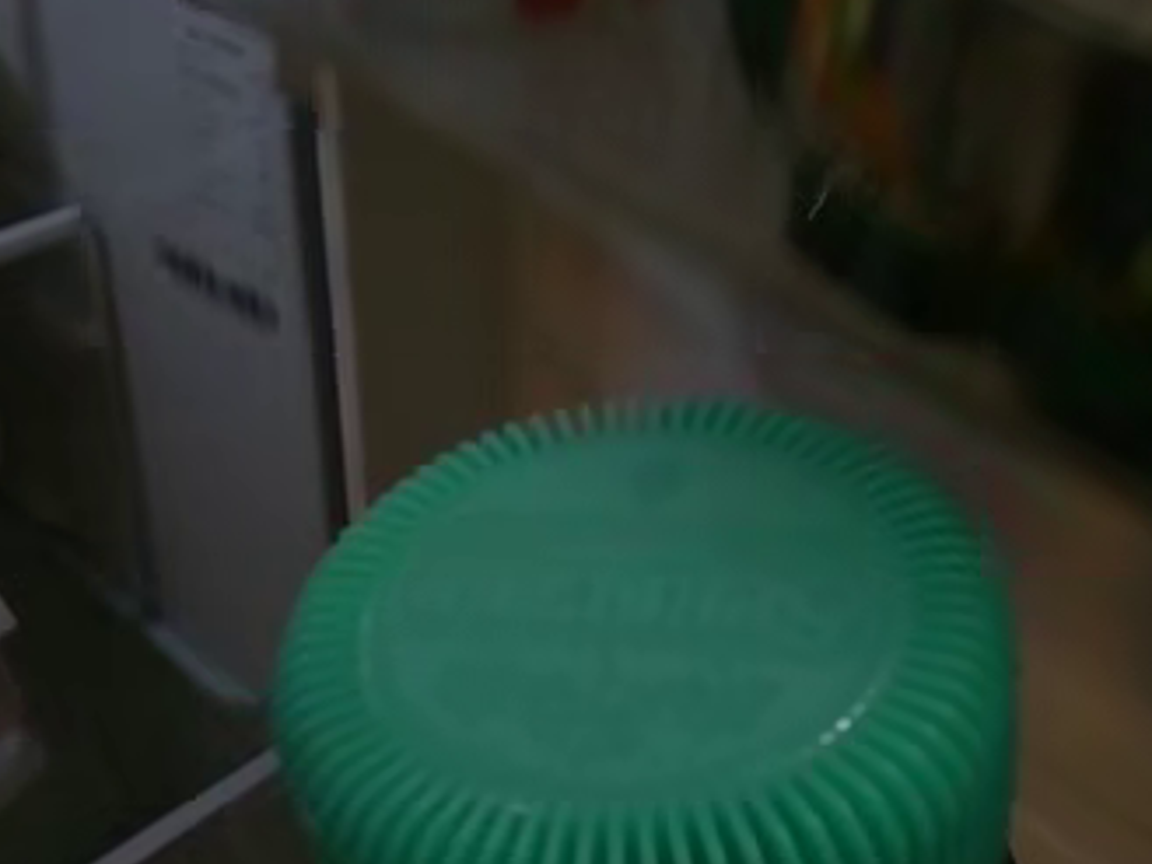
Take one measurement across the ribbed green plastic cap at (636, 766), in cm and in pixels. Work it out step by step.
Actual span ≈ 3.2 cm
Opposite edges: (285, 766), (1010, 766)
Apparent span = 1010 − 285 = 725 px
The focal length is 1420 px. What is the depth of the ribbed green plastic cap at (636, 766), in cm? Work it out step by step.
Depth = focal length × actual span ÷ apparent span = 1420 × 3.2 ÷ 725 = 6.3 cm
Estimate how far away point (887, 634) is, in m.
0.062
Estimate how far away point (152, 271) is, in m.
0.487
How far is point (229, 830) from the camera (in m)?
0.543
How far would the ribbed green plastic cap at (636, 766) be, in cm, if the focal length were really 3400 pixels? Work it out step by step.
Depth = focal length × actual span ÷ apparent span = 3400 × 3.2 ÷ 725 = 15.0 cm
